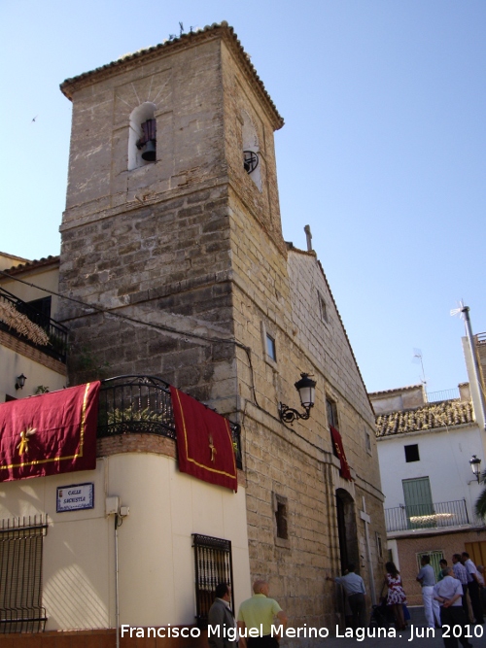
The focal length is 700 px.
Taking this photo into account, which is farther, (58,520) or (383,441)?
(383,441)

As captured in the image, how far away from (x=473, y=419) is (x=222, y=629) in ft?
73.8

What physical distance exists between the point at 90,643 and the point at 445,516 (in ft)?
70.5

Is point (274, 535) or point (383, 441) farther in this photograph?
point (383, 441)

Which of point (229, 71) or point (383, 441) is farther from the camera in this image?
point (383, 441)

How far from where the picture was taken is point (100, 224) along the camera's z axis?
41.9 ft

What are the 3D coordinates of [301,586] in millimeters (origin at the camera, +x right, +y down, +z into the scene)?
(952, 4248, 11328)

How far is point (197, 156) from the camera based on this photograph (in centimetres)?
1252

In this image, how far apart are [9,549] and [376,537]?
1177 cm

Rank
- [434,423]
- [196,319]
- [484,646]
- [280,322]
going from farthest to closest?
[434,423] > [280,322] > [196,319] > [484,646]

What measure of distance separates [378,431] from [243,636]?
23.6 m

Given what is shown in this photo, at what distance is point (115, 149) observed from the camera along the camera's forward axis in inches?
530

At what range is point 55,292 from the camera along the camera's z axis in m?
12.5

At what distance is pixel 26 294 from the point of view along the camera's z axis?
13.1 m

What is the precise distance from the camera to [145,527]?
7.52 m

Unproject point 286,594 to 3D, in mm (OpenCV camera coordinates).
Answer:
(655, 4090, 10594)

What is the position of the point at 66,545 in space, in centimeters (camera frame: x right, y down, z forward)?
(-196, 246, 776)

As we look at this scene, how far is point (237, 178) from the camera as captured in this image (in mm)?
12523

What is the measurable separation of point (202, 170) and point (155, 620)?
7.71 m

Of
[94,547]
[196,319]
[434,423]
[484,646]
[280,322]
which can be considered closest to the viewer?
[94,547]

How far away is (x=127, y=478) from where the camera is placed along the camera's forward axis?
25.4 ft

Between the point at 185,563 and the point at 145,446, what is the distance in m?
1.42

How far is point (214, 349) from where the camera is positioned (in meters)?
10.8
